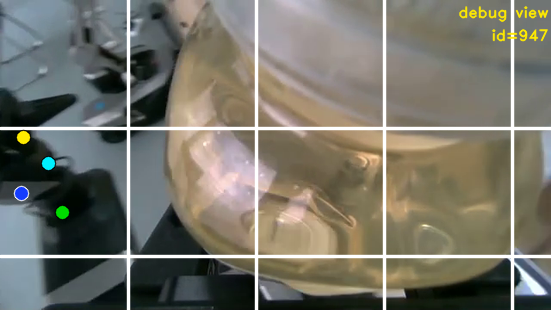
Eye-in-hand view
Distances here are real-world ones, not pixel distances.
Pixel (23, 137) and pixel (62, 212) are 8.0 inches apart.
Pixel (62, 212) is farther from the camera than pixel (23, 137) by 4.9 inches.
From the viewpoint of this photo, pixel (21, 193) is 20.7 inches away.
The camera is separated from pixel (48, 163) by 21.5 inches.
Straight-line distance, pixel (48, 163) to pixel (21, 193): 2.7 inches.
